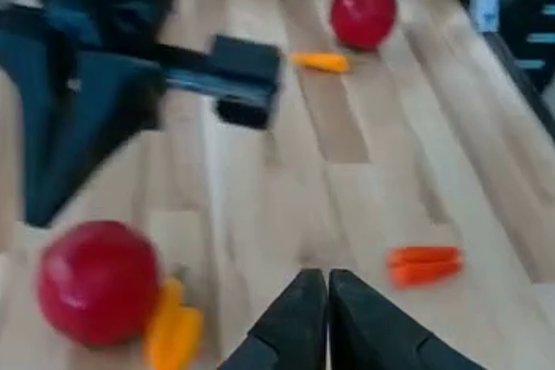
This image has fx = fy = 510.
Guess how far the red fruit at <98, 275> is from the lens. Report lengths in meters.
0.262m
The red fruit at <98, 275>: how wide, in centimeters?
6.0cm
